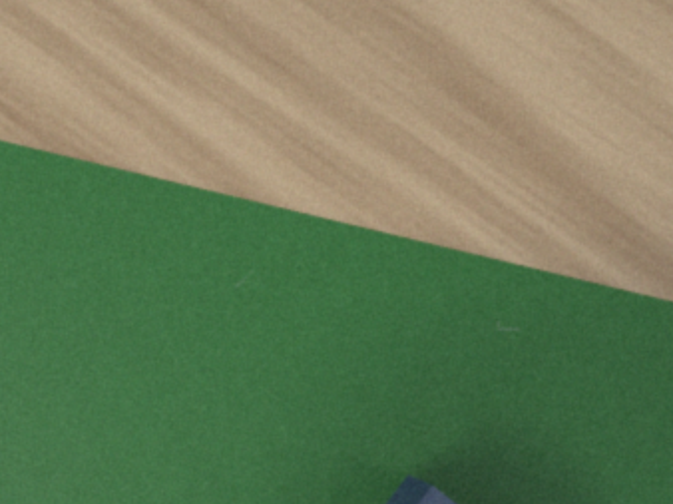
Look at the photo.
- Find the depth of pixel 652,447. A rough figure will do.
- It's 0.25 metres away.
- Pixel 652,447 and pixel 279,269: distance? A rough figure will do.
- Looks like 0.09 metres.
- depth of pixel 480,70
A rough figure will do.
- Roughly 0.26 metres from the viewpoint.
- Distance from camera to pixel 580,319: does it exceed 0.1 metres?
- yes
- How far off is pixel 279,269 from whoever took this picture? A rough figure will do.
- I'd estimate 0.25 metres.
- Using depth, how far is pixel 546,26 from pixel 239,214? A rough figure will do.
- About 0.08 metres, straight-line.
- From the camera, how far is pixel 239,214? A rough figure will do.
- Maybe 0.25 metres.
- How far from the camera would you say pixel 233,345 is? A rough figure will do.
- Maybe 0.24 metres.
